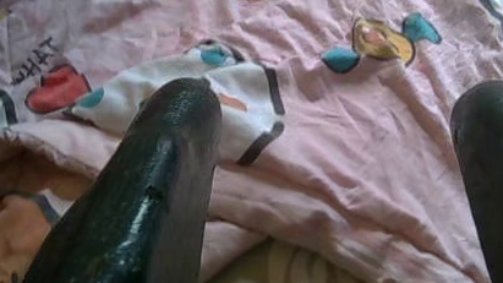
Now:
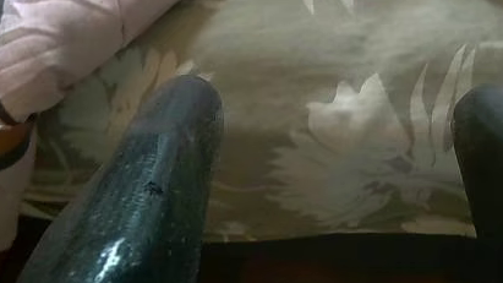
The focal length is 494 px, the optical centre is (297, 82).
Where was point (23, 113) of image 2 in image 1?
out of view
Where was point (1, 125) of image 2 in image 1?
out of view
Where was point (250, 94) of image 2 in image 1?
out of view
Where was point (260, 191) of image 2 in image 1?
out of view
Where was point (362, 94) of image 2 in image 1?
out of view
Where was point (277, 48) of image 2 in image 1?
out of view
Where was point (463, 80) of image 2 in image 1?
out of view
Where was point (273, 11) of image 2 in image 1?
out of view
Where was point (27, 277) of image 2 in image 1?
on the gripper
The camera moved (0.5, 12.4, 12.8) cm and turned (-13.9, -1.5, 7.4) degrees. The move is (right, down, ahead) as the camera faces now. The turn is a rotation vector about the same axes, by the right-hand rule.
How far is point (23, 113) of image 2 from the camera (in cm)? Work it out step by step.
Same point in image 1: out of view, so can't triangulate
Depth ≈ 25.8 cm
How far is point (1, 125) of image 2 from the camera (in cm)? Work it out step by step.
Same point in image 1: out of view, so can't triangulate
Depth ≈ 25.5 cm
